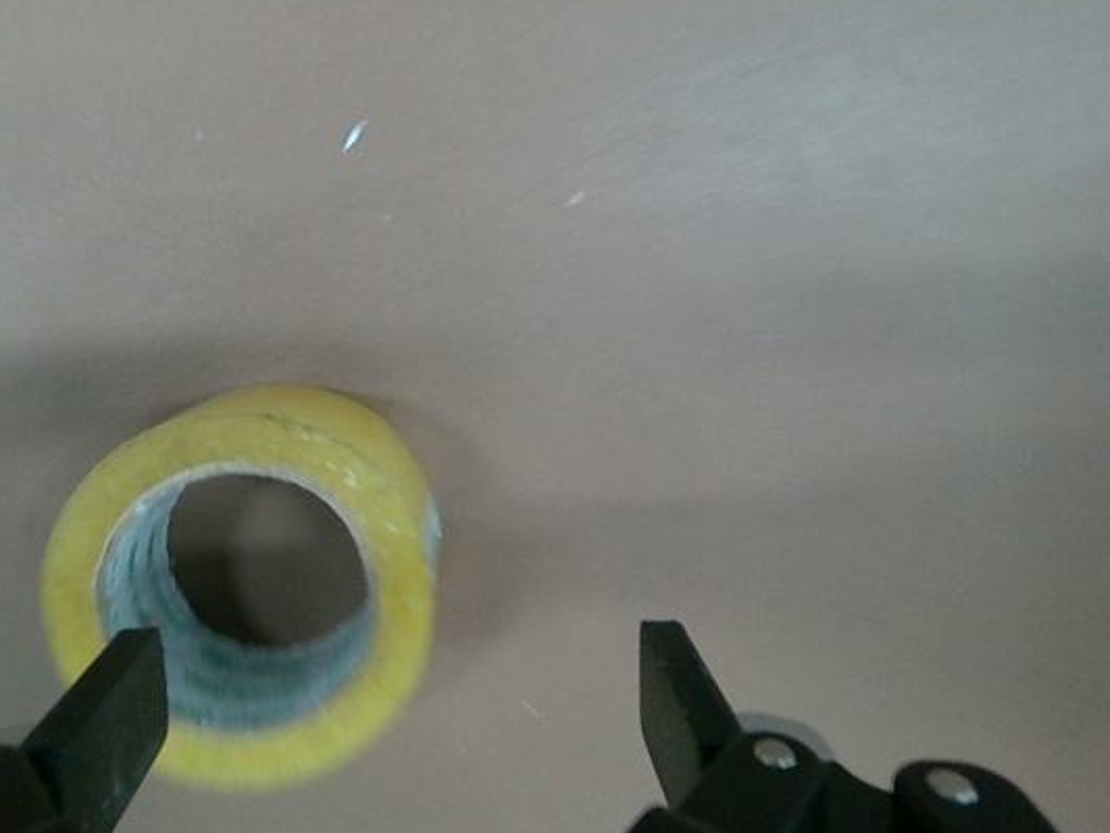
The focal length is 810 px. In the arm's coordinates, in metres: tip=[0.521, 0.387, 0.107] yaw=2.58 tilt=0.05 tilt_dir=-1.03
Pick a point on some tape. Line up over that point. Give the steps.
Tape: pixel (265, 717)
Spot straight below the gripper: (423, 546)
Offset right in the image ≈ -0.047 m
Offset up in the image ≈ -0.053 m
Image right, in the arm's axes = (cos(yaw), sin(yaw)) = (cos(2.58), sin(2.58)) = (-0.846, 0.533)
Image up, in the arm's axes = (-sin(yaw), cos(yaw)) = (-0.533, -0.846)
Move = offset right * image right + offset up * image up = -0.047 * (-0.846, 0.533) + (-0.053) * (-0.533, -0.846) = (0.068, 0.020) m
Goal = tip + move = (0.521, 0.387) + (0.068, 0.020) = (0.589, 0.407) m
Length of the move = sqrt(0.068^2 + 0.020^2) = 0.071 m
Lined up already (within 0.02 m)? 0.071 >= 0.02, so no
